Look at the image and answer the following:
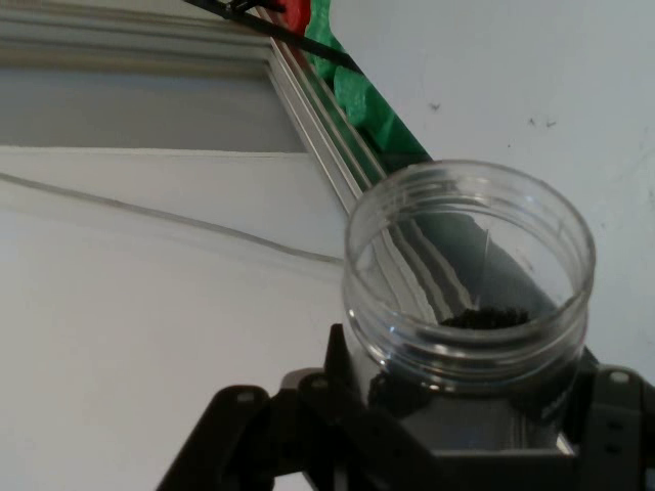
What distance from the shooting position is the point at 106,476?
494 millimetres

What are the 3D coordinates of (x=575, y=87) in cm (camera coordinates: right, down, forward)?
(16.1, -10.3, 40.5)

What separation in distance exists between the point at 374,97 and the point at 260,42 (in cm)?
35.4

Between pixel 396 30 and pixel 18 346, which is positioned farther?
pixel 396 30

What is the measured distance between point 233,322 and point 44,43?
1.926ft

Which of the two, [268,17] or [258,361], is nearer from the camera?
[258,361]

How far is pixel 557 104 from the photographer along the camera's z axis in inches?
16.57

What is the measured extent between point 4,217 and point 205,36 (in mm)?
499

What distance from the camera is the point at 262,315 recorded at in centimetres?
66.3

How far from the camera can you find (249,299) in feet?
2.223

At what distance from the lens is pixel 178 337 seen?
2.020 feet

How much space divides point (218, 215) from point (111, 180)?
0.139 meters

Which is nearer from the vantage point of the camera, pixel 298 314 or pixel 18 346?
pixel 18 346

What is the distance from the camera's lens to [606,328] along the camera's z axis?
38.9 centimetres

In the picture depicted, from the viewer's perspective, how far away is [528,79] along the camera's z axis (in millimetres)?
445

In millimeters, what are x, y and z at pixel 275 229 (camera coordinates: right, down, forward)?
(-65, -20, 779)

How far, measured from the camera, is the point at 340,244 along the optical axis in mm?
785

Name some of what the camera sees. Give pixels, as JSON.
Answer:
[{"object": "clear jar", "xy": [472, 281]}]
